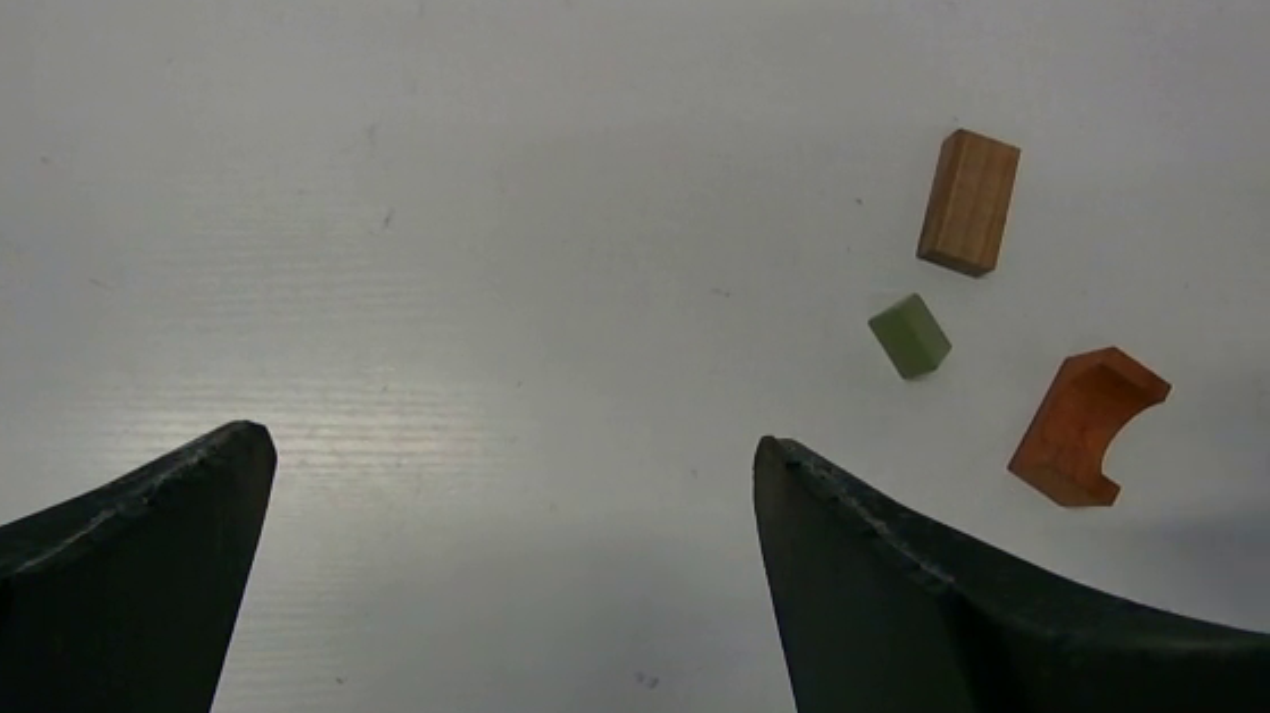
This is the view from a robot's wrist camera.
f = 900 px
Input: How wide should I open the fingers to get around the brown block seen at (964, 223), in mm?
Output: Approximately 33 mm.
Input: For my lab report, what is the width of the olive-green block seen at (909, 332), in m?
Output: Approximately 0.024 m.
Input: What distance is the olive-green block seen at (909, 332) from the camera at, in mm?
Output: Approximately 375 mm.
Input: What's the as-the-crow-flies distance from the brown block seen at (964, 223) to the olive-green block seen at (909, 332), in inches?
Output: Approximately 2.1 in.
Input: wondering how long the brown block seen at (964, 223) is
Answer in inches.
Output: Approximately 2.4 in.
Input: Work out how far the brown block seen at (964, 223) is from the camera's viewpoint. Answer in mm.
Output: Approximately 381 mm.
